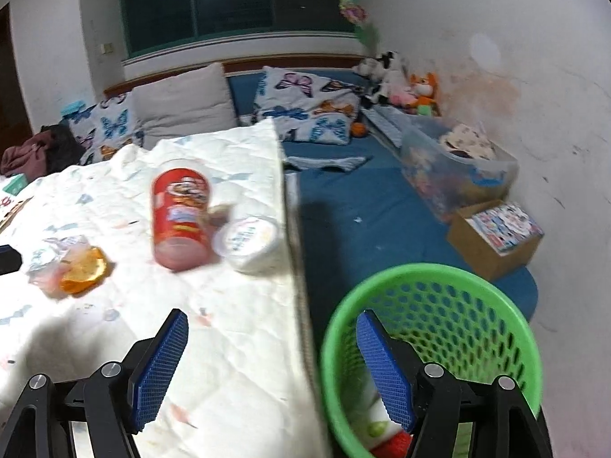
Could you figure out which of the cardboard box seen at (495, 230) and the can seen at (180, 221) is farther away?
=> The cardboard box
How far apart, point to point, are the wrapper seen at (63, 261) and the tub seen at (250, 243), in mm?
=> Around 230 mm
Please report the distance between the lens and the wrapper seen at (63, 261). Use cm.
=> Around 26.3 cm
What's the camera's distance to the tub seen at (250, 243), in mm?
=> Around 283 mm
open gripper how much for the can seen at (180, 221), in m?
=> Around 0.061 m
